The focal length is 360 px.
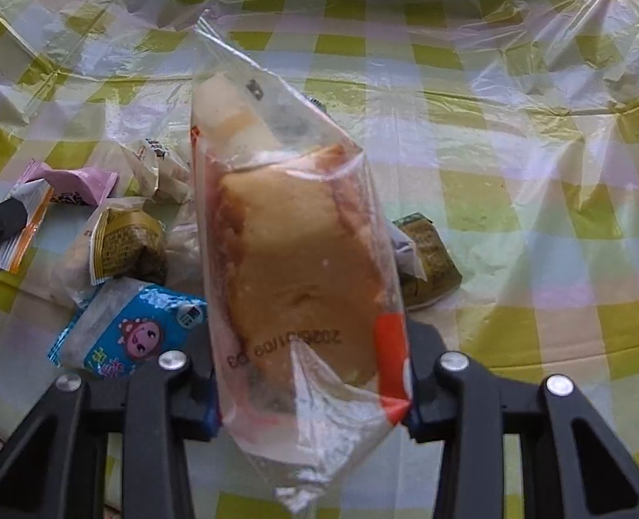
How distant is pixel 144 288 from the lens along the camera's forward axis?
0.160 m

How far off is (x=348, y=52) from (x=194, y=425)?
0.380 meters

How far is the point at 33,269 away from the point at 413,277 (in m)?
0.246

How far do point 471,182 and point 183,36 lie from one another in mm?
376

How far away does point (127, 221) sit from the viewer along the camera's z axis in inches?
6.65

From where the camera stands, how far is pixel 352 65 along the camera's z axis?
1.082 ft

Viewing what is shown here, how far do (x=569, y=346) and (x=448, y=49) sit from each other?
1.164 feet

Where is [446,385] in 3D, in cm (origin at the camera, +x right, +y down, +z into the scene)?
(2.9, 3.0, 7.7)

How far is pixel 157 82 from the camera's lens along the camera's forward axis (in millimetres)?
310

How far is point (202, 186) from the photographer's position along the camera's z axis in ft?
0.296

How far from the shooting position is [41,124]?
27.2cm

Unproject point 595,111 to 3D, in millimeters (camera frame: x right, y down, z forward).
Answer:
(298, -144, 282)

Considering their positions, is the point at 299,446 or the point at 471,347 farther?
the point at 471,347

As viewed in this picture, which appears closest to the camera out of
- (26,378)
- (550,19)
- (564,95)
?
(26,378)

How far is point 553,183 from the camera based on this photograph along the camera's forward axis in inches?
9.79

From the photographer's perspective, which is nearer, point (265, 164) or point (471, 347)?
point (265, 164)

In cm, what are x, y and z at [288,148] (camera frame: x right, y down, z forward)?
(-0.8, -2.8, 8.9)

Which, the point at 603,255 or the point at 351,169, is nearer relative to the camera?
the point at 351,169

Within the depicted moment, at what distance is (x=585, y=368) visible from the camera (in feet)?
0.571

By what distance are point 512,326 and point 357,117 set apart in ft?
0.659

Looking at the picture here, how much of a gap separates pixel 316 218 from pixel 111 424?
0.228 feet

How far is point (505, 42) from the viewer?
349mm

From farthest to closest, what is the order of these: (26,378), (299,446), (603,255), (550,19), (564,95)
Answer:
1. (550,19)
2. (564,95)
3. (603,255)
4. (26,378)
5. (299,446)
